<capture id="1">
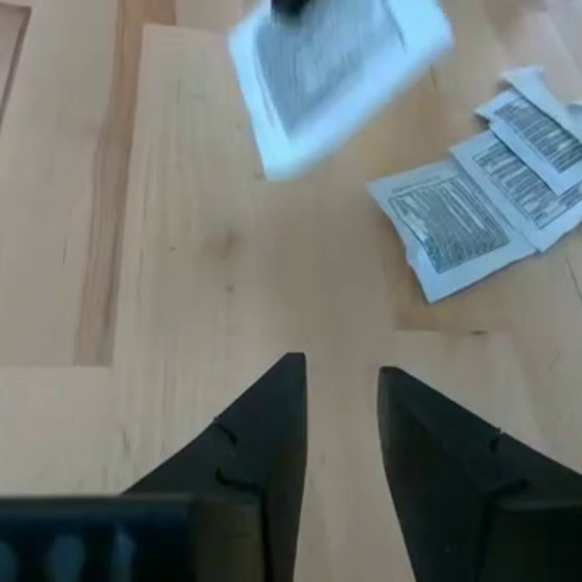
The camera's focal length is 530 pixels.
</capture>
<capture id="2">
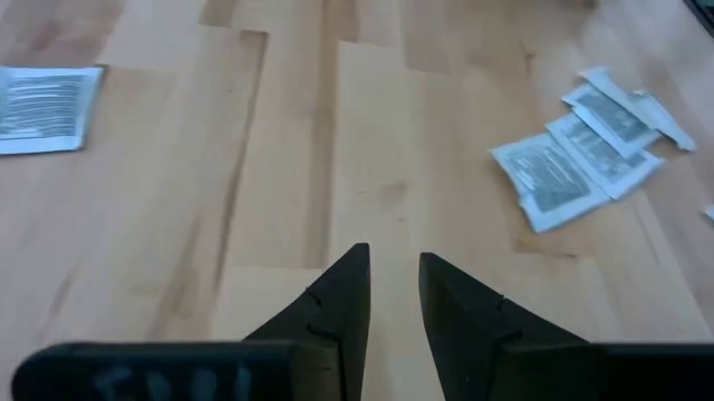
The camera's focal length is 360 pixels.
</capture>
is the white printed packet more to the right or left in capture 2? right
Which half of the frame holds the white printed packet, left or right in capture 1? right
